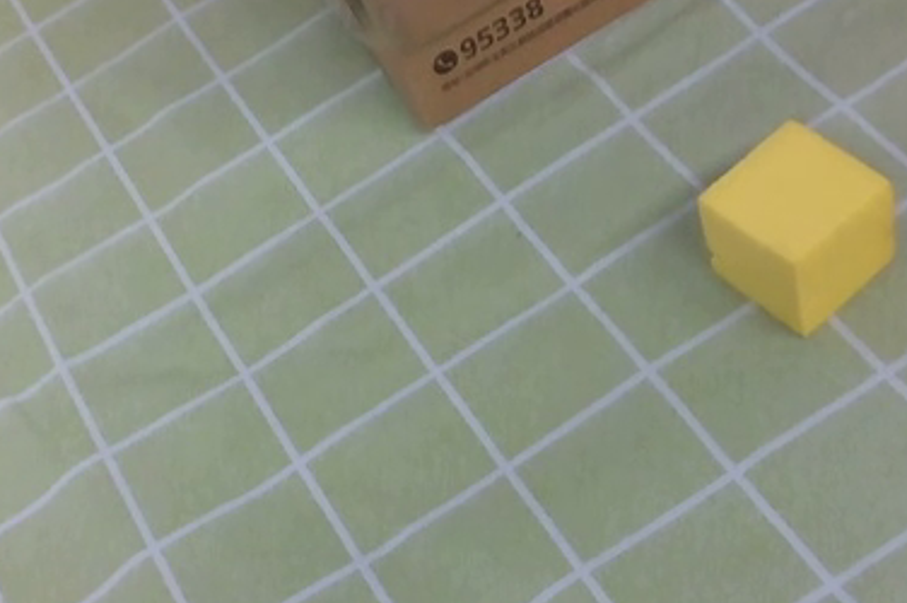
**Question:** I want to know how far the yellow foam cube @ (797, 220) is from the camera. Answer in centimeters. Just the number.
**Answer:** 38.1

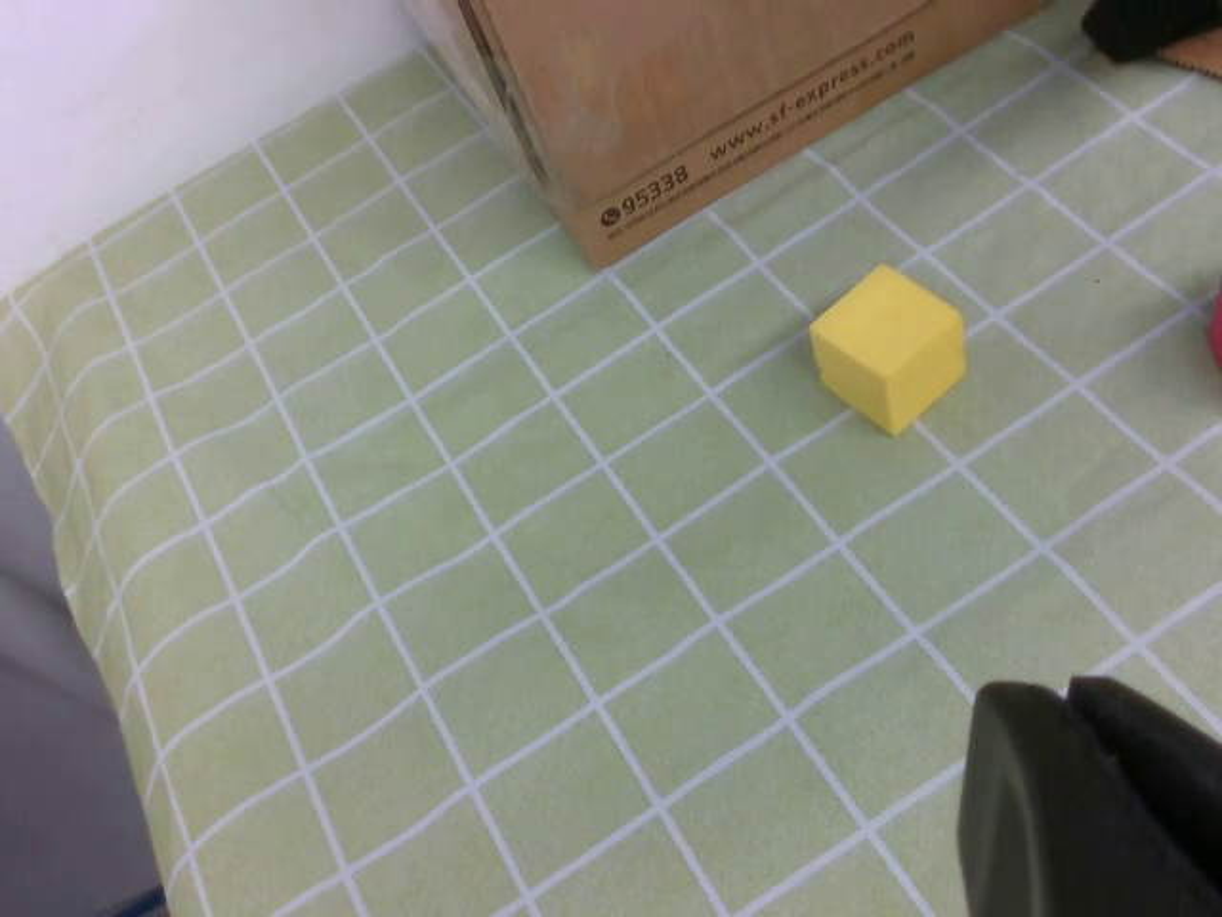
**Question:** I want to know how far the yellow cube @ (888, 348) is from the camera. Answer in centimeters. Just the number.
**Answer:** 38.1

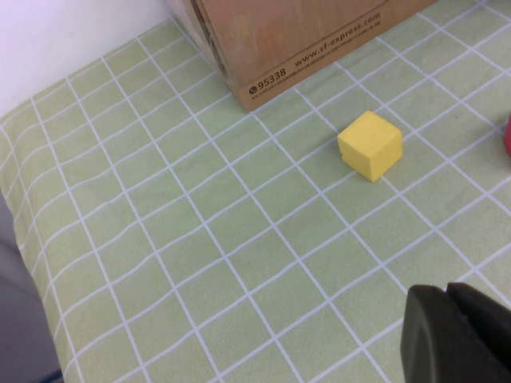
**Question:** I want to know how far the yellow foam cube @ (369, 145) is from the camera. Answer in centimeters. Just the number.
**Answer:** 38.0

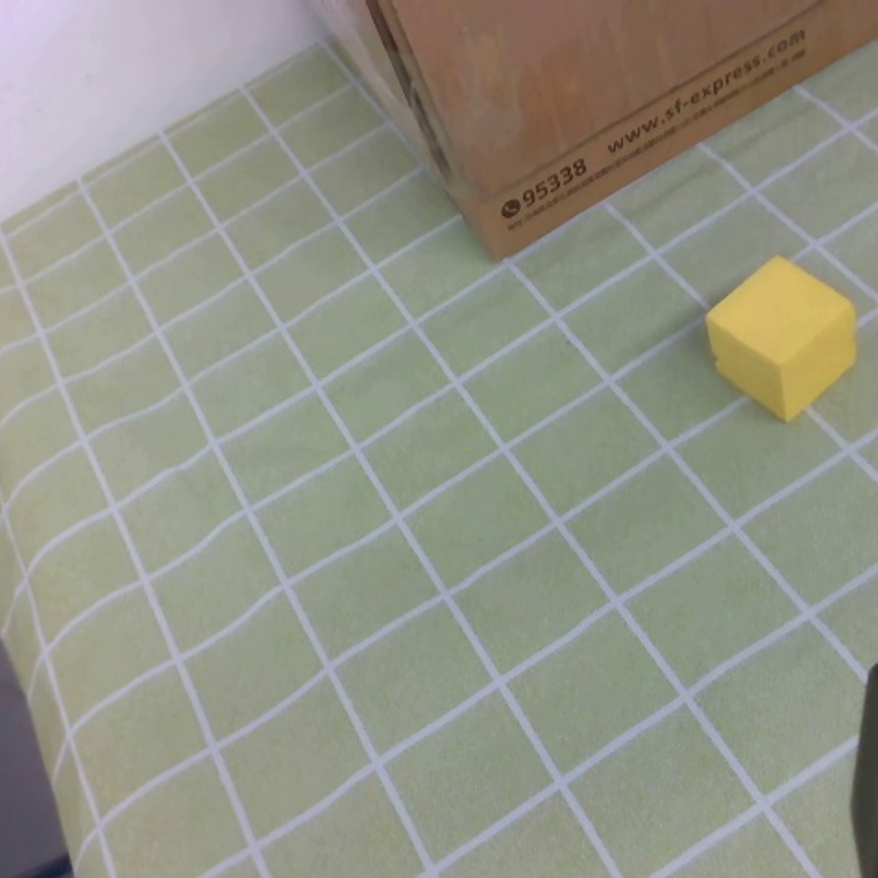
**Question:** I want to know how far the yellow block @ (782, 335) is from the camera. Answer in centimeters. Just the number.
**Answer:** 38.0

